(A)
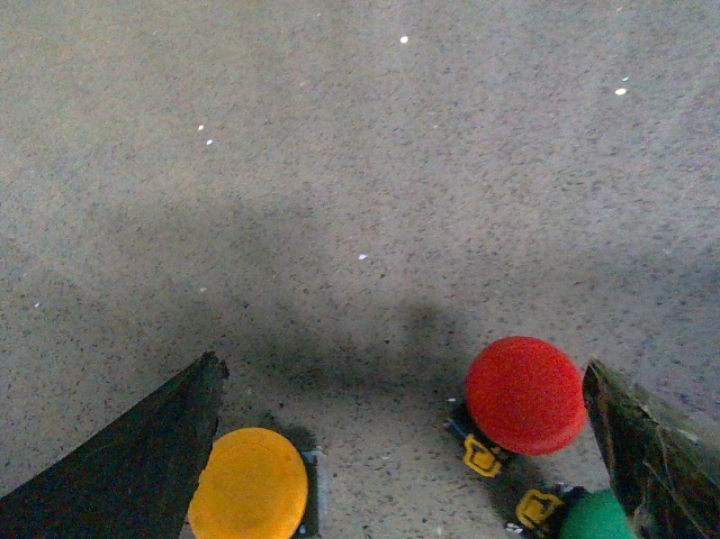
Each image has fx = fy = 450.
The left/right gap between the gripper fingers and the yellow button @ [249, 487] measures 0.043 m left.
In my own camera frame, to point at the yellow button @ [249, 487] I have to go down.
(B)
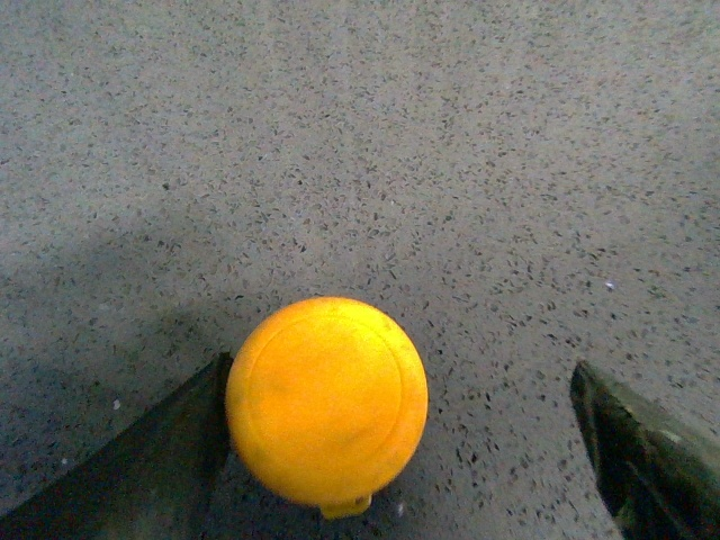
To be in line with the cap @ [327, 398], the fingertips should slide 0.015 m left.
